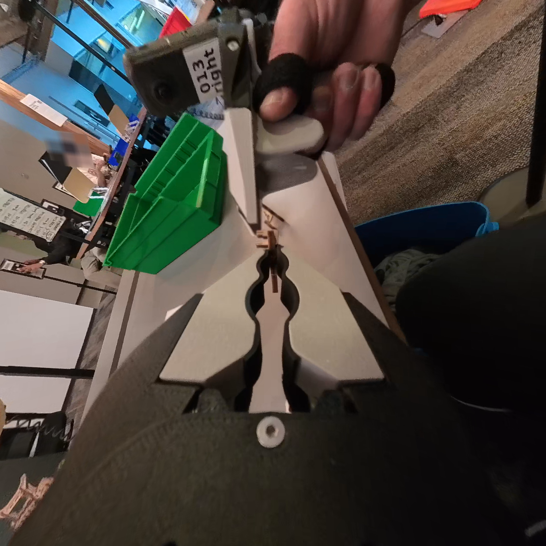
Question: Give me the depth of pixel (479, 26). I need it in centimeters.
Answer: 93.3 cm

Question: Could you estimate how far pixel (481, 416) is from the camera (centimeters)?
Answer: 29.8 cm

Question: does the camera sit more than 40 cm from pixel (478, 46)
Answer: Yes

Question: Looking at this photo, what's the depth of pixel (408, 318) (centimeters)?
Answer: 25.7 cm

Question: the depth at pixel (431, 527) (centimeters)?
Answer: 3.8 cm

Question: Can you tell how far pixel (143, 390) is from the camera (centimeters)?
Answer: 6.1 cm

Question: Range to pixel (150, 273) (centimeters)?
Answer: 57.3 cm

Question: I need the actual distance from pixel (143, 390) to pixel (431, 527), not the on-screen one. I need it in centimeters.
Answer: 6.6 cm

